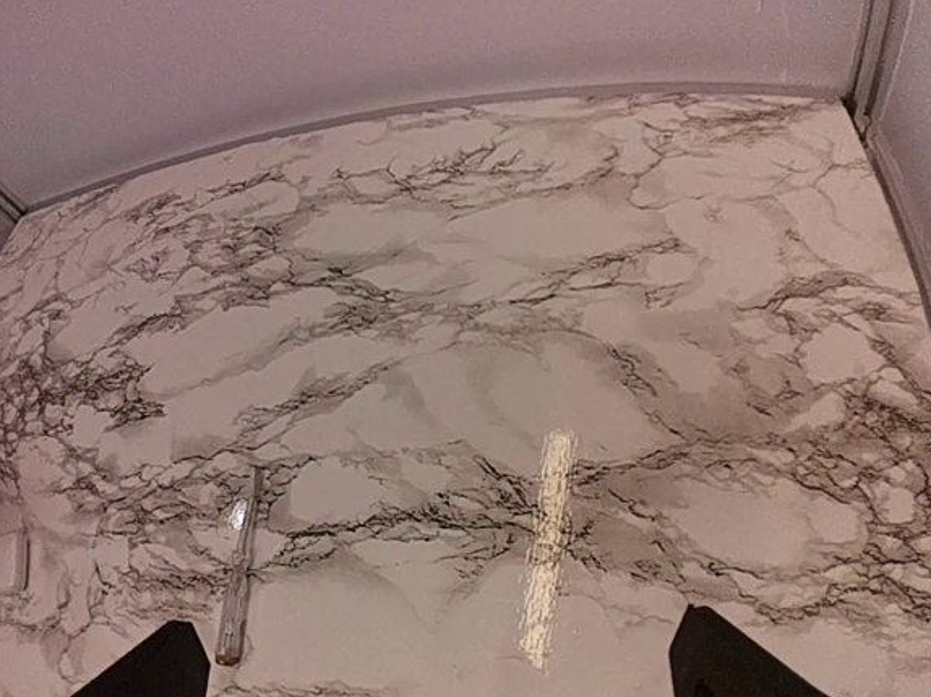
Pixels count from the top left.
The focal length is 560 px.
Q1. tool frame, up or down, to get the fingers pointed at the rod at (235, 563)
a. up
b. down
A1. b

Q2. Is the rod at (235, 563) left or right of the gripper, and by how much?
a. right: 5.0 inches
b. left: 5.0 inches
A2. b

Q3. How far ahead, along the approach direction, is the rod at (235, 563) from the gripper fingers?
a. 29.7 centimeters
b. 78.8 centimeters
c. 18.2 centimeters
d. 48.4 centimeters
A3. c

